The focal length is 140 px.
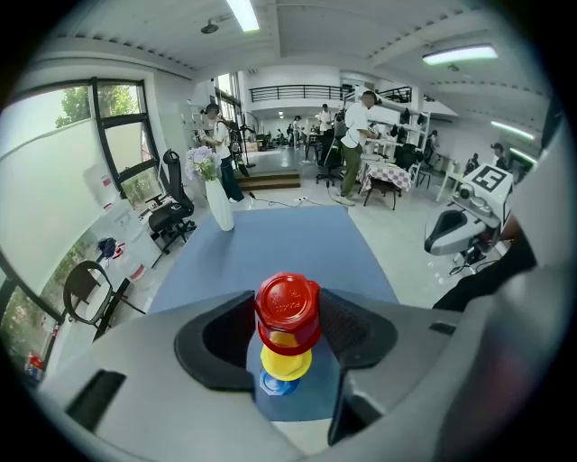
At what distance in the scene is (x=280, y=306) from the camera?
0.094 m

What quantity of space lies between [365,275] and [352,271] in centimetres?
3.9

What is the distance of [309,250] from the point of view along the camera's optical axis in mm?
436

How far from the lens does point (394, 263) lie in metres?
1.213

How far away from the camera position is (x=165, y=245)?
144.9 cm

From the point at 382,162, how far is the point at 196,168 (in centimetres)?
258.9

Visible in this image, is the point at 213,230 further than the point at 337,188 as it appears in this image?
No

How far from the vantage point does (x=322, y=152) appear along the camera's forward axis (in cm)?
279.5

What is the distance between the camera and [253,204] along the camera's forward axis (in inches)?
92.06

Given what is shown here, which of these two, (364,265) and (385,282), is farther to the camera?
(364,265)

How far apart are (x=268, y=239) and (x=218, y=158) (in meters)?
0.334

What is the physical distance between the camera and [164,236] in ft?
4.960

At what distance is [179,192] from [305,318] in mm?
1822

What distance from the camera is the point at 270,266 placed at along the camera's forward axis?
39.5 cm

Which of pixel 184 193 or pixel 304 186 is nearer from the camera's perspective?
pixel 184 193

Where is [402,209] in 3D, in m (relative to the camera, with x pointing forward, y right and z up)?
(1.981, 2.076, 0.283)

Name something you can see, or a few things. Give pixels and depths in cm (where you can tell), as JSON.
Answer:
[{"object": "upturned red cup", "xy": [287, 302], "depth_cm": 9.5}, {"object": "yellow cup", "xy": [285, 362]}, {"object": "blue cup", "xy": [273, 385]}]

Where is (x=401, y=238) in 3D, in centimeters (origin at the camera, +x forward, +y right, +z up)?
(147.3, 152.4, -17.2)
